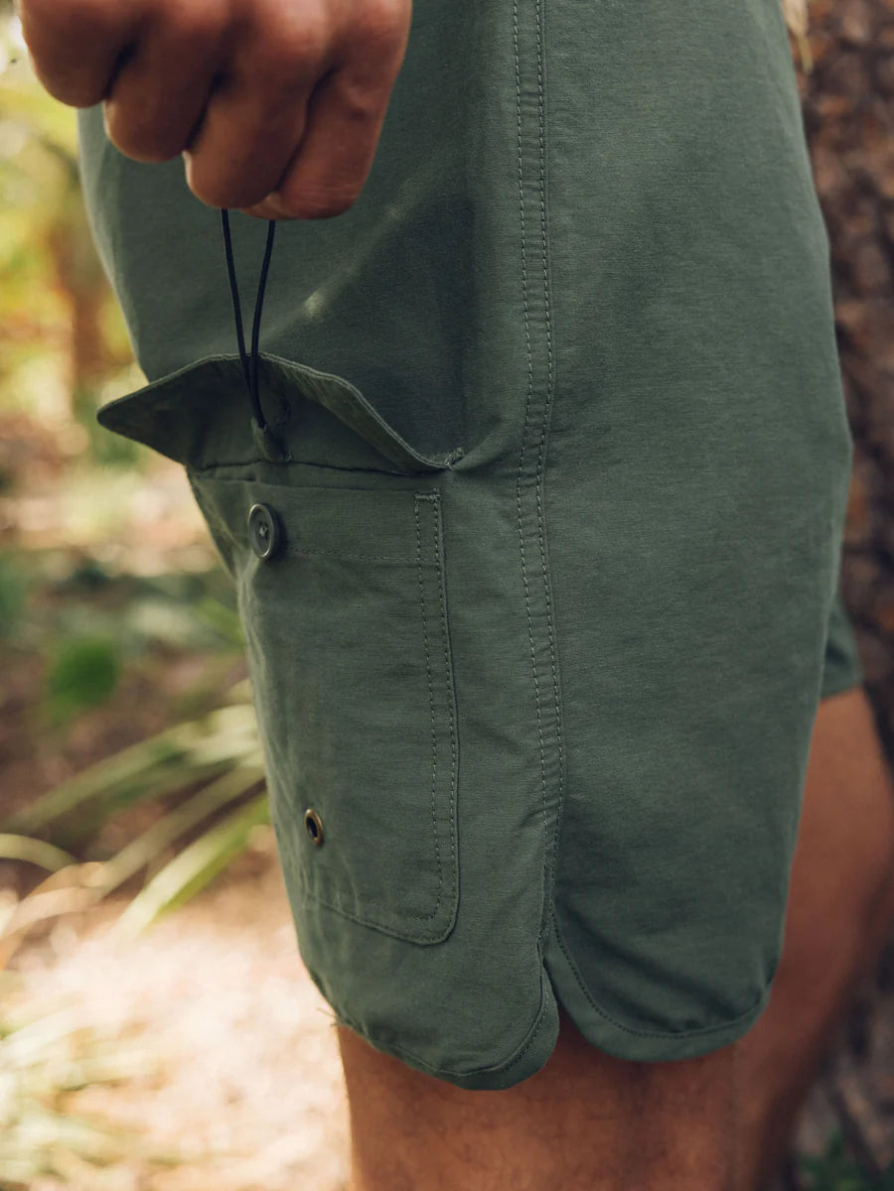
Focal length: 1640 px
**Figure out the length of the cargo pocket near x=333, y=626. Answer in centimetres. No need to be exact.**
around 19 centimetres

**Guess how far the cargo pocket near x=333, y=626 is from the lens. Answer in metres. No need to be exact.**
around 0.53 metres

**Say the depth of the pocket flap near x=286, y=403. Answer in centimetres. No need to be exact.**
around 54 centimetres

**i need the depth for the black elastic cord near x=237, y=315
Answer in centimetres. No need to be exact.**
around 52 centimetres

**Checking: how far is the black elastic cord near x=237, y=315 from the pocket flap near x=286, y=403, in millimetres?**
around 34 millimetres

